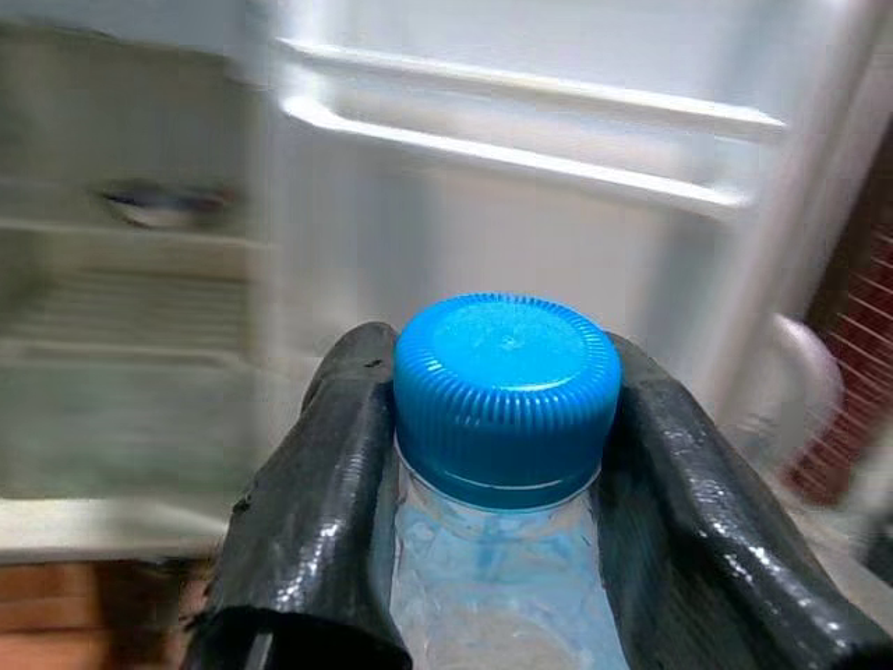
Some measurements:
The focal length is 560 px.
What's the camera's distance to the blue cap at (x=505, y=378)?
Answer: 0.068 m
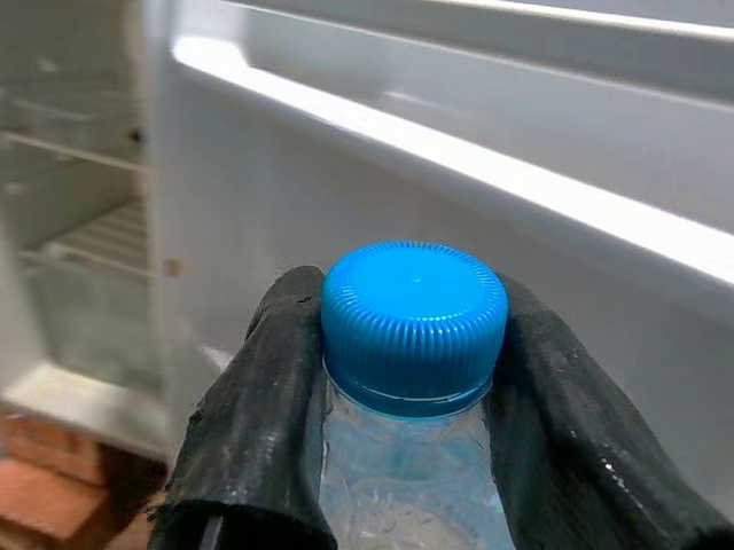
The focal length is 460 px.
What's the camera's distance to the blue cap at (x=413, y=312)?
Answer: 0.067 m
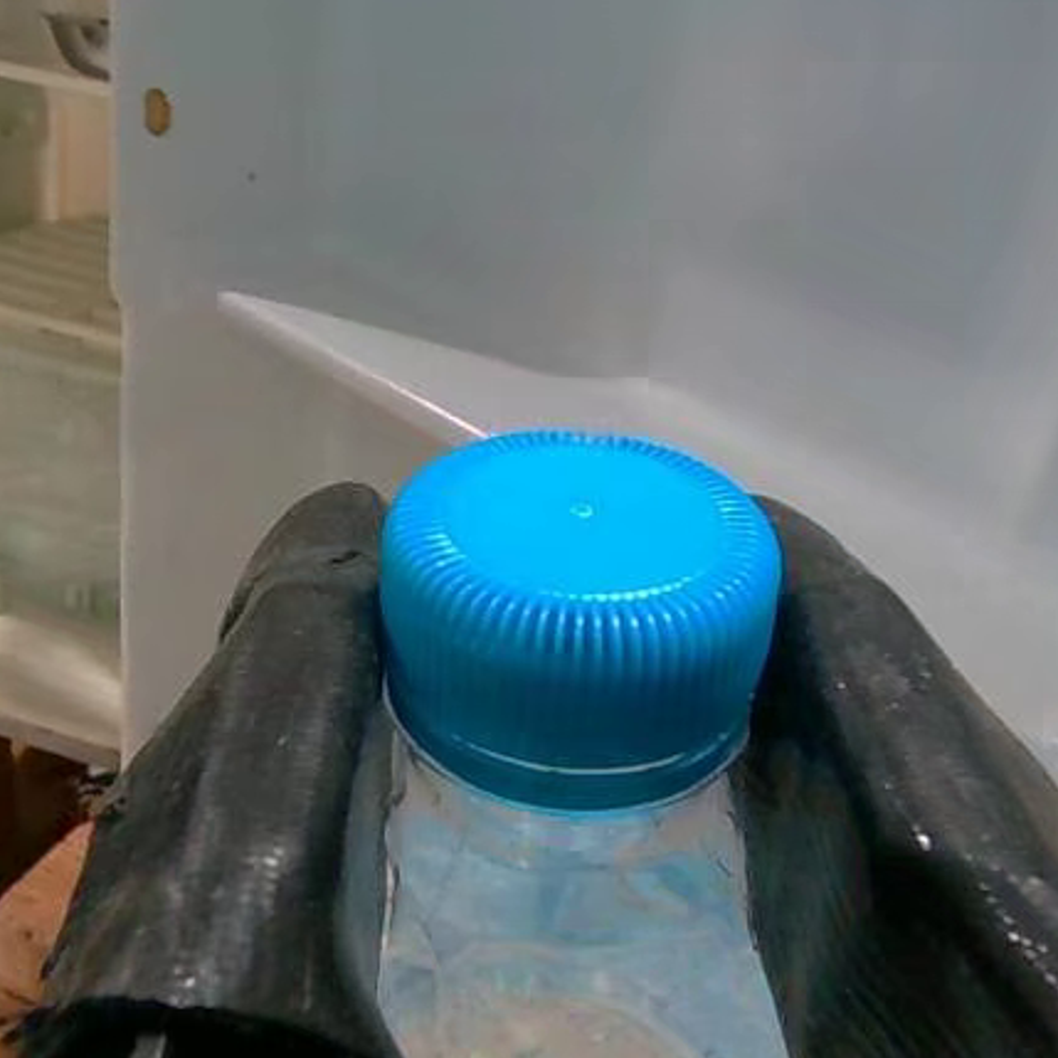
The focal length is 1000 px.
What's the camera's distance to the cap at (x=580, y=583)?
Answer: 0.067 m
